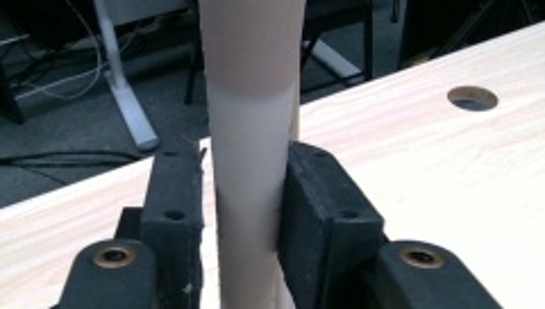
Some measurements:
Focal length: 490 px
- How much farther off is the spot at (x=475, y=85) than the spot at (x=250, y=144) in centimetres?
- Roughly 49.6 cm
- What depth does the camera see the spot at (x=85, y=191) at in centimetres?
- Roughly 45.8 cm
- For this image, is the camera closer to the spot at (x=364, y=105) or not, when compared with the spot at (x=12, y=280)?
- No
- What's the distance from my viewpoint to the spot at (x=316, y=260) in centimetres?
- Roughly 8.2 cm
